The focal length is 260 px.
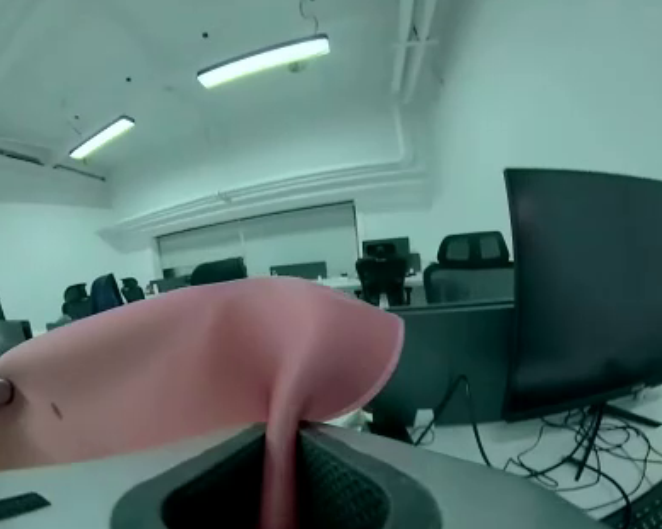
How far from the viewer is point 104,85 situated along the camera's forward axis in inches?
78.47

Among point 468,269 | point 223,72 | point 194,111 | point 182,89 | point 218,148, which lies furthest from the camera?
point 218,148

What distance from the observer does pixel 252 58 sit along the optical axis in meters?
1.822

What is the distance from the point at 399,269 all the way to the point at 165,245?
3.970 meters

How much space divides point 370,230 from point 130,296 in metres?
3.291

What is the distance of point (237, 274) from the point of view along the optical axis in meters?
1.249

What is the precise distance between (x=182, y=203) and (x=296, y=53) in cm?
237.0

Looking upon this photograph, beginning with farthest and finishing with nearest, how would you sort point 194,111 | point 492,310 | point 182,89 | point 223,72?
point 194,111
point 182,89
point 223,72
point 492,310

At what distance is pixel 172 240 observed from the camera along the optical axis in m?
4.048

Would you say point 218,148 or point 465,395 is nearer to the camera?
point 465,395

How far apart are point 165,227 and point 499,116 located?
4.682 metres

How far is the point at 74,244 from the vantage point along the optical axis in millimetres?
3008

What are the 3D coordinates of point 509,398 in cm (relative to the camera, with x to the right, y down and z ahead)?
(28.1, 19.5, 33.2)

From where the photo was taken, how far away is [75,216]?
3.087m

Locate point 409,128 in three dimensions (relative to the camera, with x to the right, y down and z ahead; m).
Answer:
(1.037, -1.756, 3.182)

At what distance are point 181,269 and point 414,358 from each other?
15.031 ft

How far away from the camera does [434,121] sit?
285.5 centimetres

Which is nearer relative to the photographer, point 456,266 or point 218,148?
point 456,266

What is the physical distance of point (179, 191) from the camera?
366.9 centimetres

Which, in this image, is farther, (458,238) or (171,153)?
(171,153)

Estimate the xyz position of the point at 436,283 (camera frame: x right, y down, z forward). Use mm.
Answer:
(569, 93, 1365)

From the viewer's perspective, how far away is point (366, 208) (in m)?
3.484

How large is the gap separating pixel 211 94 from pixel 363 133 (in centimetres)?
202.4
